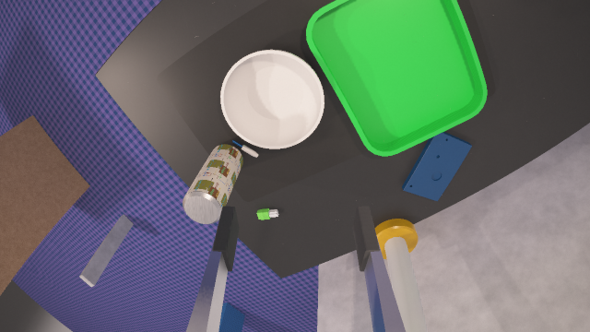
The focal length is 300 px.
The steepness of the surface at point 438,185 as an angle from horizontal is 0°.
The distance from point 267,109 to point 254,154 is 77 millimetres.
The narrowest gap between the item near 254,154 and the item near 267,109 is 38 millimetres.
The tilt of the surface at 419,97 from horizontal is 0°.
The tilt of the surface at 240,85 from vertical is 51°.
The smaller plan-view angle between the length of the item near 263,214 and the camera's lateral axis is 11°.
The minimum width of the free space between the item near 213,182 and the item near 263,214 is 87 millimetres.
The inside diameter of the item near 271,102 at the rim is 126 millimetres.
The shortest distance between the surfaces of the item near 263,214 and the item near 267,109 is 144 millimetres.
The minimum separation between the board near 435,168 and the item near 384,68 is 7 millimetres.
